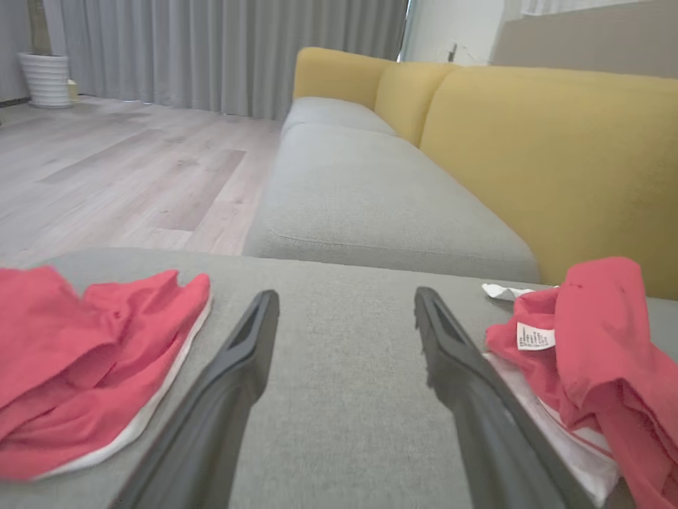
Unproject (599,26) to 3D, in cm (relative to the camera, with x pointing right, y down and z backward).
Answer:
(80.0, -70.1, -102.9)

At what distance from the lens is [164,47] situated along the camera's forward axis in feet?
10.460

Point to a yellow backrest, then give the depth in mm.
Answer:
(597,155), 612 mm

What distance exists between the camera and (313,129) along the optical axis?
4.493ft

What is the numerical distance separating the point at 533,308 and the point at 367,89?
8.618 feet

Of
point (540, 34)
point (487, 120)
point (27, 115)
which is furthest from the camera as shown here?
point (27, 115)

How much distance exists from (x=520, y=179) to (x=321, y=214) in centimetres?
51.7

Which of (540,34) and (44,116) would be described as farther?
(44,116)

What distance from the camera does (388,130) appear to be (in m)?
1.763

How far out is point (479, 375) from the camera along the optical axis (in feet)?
0.235

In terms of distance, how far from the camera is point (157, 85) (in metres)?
3.331

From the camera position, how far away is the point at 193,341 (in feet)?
0.930

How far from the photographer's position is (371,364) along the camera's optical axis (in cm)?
28.3

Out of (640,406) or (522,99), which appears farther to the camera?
(522,99)

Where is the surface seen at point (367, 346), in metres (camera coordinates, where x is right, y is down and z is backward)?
(0.025, 0.081, -0.301)

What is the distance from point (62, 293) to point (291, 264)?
0.240 metres

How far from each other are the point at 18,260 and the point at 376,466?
1.179 metres

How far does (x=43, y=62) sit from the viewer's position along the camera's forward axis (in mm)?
2503
